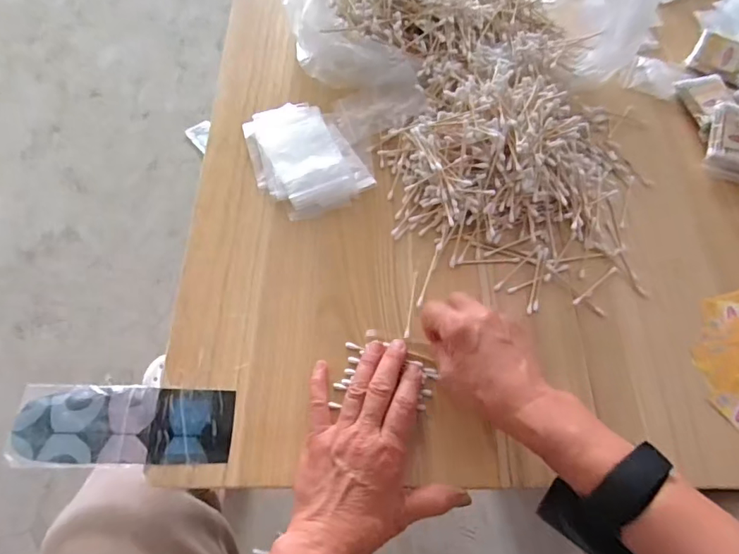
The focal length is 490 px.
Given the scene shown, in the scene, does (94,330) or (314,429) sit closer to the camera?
(314,429)

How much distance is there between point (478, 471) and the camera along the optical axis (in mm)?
409

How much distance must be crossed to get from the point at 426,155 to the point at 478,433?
275mm

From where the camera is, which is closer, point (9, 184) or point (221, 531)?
point (221, 531)

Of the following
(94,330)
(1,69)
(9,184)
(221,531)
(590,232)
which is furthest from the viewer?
(1,69)

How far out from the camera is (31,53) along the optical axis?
1254mm

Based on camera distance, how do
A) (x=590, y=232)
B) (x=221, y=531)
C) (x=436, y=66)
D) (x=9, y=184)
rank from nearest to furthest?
1. (x=221, y=531)
2. (x=590, y=232)
3. (x=436, y=66)
4. (x=9, y=184)

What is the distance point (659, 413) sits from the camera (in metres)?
0.440

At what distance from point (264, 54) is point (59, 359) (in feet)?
2.317

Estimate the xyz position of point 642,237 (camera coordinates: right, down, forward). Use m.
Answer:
(0.291, -0.042, 0.520)

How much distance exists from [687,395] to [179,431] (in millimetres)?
451

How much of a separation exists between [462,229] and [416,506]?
0.261 meters

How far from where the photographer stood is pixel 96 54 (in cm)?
128.1

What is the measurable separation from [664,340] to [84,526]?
1.736 ft

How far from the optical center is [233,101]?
0.581 meters

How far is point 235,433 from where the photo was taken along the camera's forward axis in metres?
0.416

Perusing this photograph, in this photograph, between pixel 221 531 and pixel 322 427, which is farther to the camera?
pixel 221 531

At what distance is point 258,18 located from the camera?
2.081 feet

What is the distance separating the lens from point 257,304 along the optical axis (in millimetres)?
465

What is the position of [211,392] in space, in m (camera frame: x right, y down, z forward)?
(-0.138, 0.101, 0.429)

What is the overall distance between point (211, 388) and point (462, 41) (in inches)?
18.69

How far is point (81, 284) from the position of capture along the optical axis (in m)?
1.007

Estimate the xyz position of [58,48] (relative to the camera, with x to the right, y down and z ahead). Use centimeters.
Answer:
(-80.6, -59.4, 126.9)
